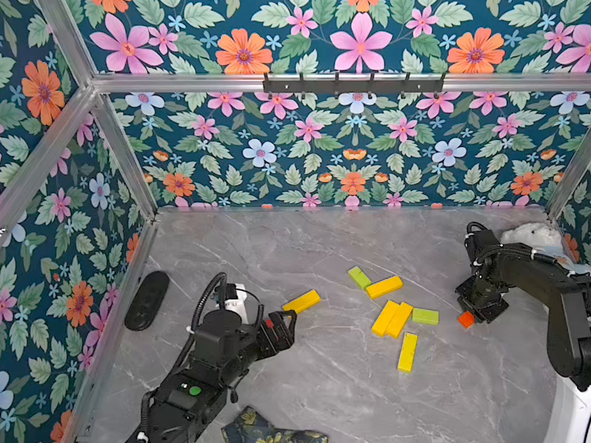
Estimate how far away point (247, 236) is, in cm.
116.5
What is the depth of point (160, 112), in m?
1.018
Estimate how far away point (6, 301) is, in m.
0.745
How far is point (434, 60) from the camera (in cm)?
93.1
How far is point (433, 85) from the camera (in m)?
0.935
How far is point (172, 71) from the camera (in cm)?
94.2
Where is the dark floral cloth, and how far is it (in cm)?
(250, 431), 80.6 cm
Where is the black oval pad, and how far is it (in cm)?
(151, 288), 101.4 cm
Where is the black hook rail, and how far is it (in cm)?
(302, 85), 93.5 cm
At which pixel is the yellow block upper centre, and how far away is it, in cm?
(392, 284), 105.4 cm
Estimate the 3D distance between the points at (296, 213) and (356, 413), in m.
0.588
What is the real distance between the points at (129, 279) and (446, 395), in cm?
85.2
